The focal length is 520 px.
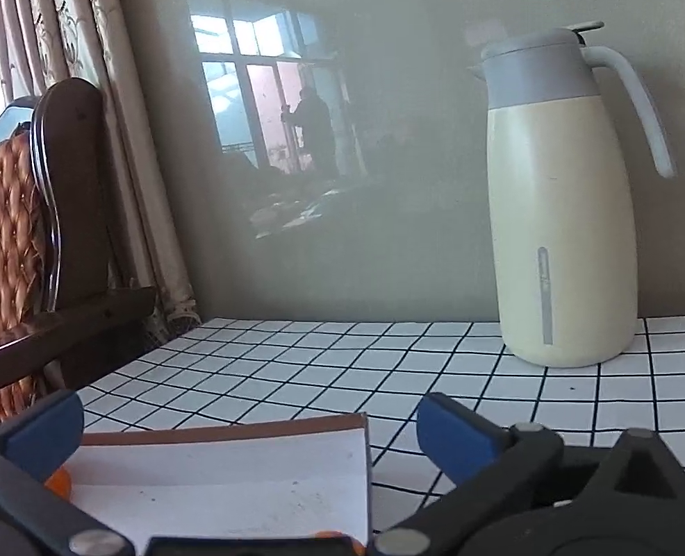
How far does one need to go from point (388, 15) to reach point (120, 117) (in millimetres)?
422

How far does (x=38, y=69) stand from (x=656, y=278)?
3.092 ft

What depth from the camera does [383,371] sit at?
0.478 metres

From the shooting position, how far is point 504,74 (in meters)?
0.383

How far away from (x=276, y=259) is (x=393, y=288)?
6.79 inches

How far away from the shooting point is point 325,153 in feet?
2.044

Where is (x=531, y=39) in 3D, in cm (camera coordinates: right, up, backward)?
(15.4, 18.3, -35.7)

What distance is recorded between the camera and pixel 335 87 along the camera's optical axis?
591mm

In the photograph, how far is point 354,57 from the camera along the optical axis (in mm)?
568

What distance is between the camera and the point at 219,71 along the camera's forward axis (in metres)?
0.660

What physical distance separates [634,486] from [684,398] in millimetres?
313

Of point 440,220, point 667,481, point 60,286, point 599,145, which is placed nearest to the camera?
point 667,481

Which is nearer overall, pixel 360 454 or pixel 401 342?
pixel 360 454

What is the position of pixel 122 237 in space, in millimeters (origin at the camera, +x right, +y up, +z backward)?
(-334, 63, -744)

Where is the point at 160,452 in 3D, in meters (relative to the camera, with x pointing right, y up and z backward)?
(-0.122, -0.121, -0.326)

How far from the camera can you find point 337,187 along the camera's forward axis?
0.627m

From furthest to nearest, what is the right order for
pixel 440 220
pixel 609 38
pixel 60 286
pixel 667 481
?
pixel 60 286
pixel 440 220
pixel 609 38
pixel 667 481

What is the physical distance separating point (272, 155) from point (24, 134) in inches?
15.22

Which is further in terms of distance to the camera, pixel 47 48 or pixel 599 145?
pixel 47 48

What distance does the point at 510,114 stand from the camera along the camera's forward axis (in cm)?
38.9

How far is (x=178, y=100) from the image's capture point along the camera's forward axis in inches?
27.85

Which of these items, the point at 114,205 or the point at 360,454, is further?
the point at 114,205

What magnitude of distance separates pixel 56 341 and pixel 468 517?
0.634 metres
